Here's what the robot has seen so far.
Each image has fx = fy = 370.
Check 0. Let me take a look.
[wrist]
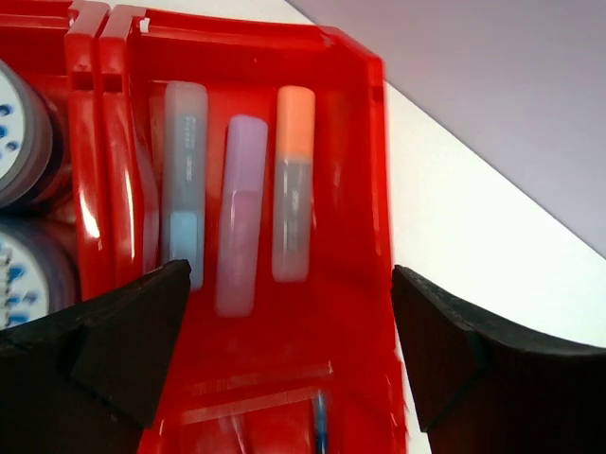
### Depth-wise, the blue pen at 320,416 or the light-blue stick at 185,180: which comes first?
light-blue stick

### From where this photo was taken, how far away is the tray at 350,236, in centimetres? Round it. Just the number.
20

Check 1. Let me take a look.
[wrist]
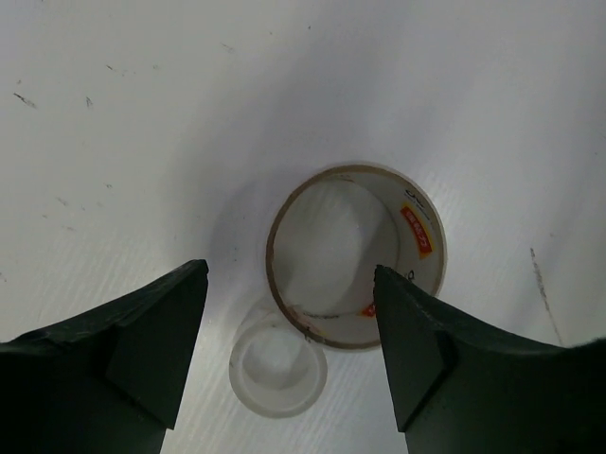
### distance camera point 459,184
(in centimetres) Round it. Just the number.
21

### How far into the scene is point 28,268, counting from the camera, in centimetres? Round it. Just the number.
18

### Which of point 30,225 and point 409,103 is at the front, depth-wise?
point 30,225

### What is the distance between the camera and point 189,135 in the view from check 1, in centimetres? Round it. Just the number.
19

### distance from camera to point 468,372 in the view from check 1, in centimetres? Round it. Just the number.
6

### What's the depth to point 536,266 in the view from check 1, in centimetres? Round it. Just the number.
23

